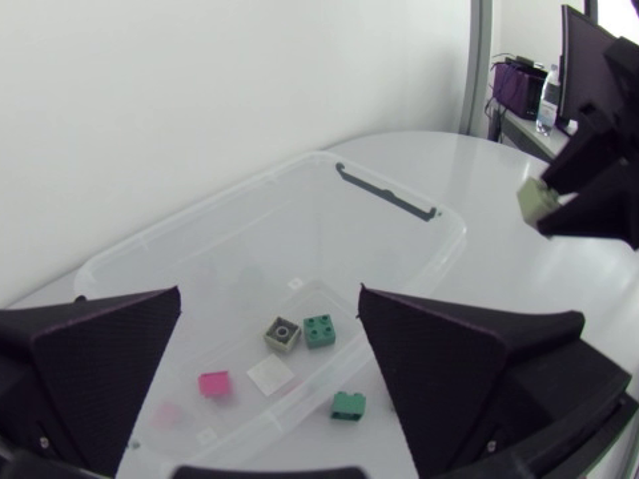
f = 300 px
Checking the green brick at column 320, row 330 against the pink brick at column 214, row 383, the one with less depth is the pink brick.
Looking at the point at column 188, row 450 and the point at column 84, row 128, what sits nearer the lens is the point at column 188, row 450.
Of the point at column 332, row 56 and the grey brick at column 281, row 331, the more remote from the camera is the point at column 332, row 56.
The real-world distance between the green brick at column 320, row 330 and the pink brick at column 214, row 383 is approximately 13.0 cm.
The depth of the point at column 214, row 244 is 27.3 cm.
